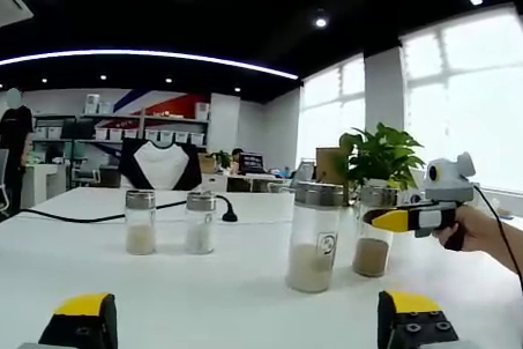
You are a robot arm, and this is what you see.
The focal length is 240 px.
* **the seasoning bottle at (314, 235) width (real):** 4.9 centimeters
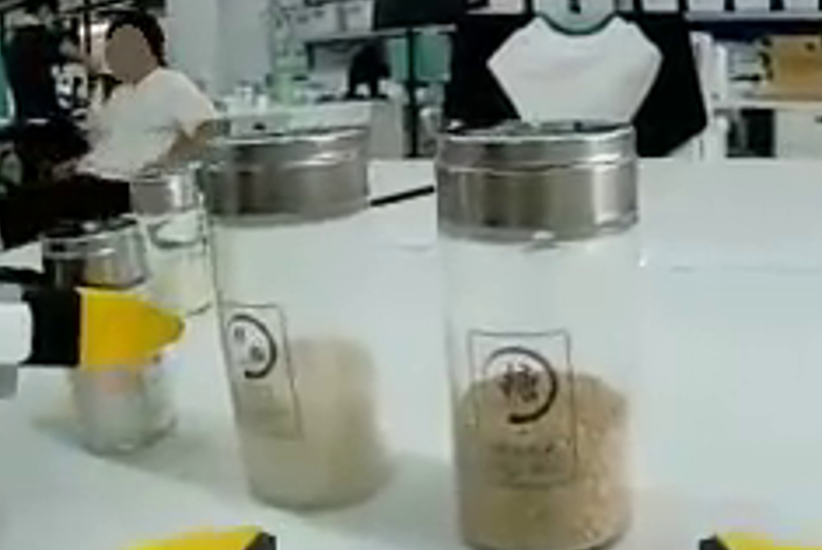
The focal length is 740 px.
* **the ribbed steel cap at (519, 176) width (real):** 2.6 centimeters
